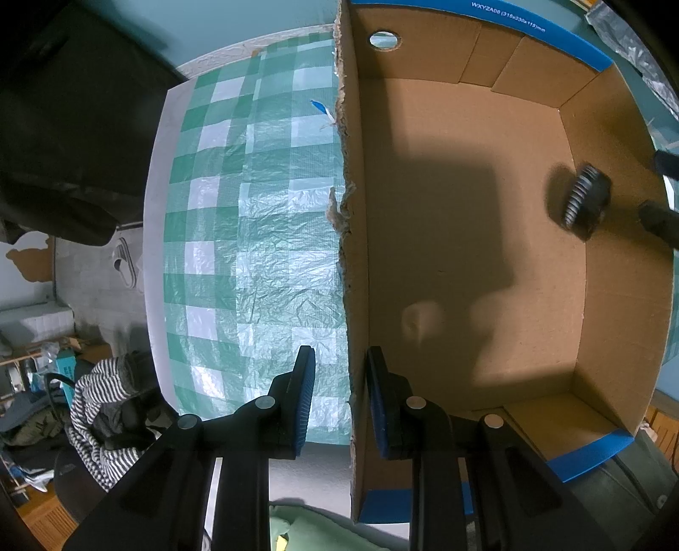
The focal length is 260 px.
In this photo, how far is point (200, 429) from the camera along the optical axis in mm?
62

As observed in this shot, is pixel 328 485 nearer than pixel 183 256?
No

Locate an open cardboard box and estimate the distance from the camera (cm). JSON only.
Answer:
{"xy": [467, 237], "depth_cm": 18.0}

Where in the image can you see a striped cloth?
[98,402]

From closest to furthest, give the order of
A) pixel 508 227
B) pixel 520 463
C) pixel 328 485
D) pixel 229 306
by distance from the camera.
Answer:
pixel 520 463 → pixel 508 227 → pixel 229 306 → pixel 328 485

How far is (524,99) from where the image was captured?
6.19 inches

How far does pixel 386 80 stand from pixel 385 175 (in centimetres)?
9.8

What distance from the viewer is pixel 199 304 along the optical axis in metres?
0.214

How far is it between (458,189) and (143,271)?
0.309 metres

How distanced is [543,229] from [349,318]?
0.203 metres

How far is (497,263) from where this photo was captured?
17.8 cm

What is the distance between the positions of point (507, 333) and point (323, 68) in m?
0.288

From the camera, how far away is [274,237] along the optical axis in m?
0.200

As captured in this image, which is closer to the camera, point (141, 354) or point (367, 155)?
point (367, 155)

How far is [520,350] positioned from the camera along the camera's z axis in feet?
0.591

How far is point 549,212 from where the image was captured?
0.550 ft

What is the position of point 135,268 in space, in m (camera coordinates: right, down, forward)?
(-1.018, -0.080, 1.013)

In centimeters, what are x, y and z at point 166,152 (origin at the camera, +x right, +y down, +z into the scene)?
(-18.4, -14.2, 20.7)

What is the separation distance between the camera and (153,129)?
50.5 centimetres
